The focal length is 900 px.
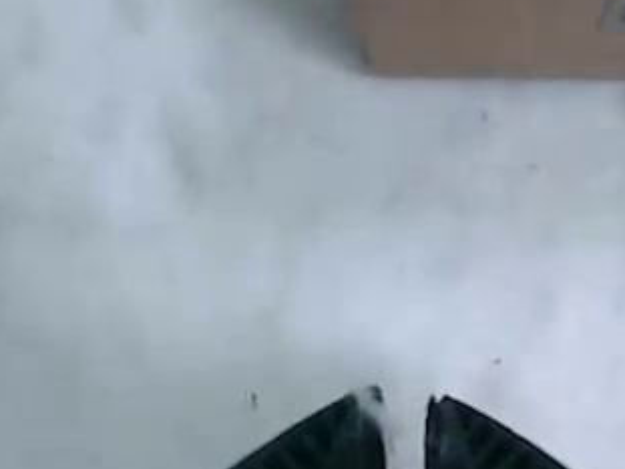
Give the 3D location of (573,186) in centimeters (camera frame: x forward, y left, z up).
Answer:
(13.6, -4.0, 0.8)

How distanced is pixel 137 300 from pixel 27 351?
18 mm

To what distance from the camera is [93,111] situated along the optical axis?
15.0 cm

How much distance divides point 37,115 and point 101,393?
0.146 ft

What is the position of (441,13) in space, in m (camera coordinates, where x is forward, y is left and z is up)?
(0.121, -0.017, 0.029)

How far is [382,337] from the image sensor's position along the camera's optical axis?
0.447 feet

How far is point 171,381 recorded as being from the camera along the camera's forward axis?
14.0 cm

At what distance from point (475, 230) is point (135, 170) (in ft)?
0.175

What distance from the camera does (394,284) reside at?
138 millimetres

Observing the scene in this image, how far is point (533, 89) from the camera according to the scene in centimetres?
14.0

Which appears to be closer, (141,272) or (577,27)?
(577,27)

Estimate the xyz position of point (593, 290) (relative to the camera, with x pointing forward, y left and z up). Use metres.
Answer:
(0.132, -0.042, -0.008)

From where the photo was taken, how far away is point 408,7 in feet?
0.394

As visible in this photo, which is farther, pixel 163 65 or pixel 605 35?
pixel 163 65

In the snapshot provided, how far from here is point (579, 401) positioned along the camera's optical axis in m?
0.130

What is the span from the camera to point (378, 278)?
0.138m

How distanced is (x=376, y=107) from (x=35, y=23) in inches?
2.18

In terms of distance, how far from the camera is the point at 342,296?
138 millimetres

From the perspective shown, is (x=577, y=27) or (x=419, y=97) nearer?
(x=577, y=27)

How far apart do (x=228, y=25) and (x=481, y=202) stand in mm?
49

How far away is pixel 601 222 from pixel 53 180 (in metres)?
0.085
